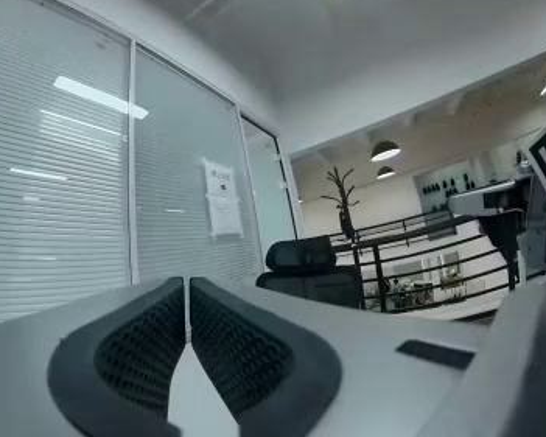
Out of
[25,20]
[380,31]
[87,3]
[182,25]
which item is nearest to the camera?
[25,20]

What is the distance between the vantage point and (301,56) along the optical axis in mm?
2672

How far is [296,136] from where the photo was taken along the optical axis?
107.36 inches

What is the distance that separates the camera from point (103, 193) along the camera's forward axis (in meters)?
0.723

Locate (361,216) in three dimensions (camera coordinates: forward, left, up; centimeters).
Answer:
(626.0, -224.0, -0.3)

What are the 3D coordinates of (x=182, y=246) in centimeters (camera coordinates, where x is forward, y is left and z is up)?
(107.1, 41.4, -14.5)

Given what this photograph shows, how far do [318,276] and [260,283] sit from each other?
0.996 feet

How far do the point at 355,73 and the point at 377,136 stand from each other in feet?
8.436

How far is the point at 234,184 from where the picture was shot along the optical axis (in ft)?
5.149

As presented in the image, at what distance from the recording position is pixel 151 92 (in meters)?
0.999

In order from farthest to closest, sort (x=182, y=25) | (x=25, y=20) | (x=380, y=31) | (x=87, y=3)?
(x=380, y=31)
(x=182, y=25)
(x=87, y=3)
(x=25, y=20)

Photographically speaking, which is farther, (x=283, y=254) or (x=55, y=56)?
(x=283, y=254)

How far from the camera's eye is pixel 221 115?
1.618 m

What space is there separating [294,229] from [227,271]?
137.3 centimetres

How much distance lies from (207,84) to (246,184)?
31.57 inches

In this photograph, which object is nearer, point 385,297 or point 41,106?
point 41,106

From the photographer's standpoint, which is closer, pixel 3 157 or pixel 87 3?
pixel 3 157

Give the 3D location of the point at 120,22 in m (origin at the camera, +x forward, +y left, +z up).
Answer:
(0.821, 0.779, 1.089)

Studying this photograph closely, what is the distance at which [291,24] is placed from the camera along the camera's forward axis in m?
2.136

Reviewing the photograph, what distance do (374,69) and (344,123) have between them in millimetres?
734

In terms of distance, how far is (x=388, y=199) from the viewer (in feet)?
19.976

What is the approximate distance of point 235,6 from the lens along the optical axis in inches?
66.90

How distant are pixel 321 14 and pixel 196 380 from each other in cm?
316.2
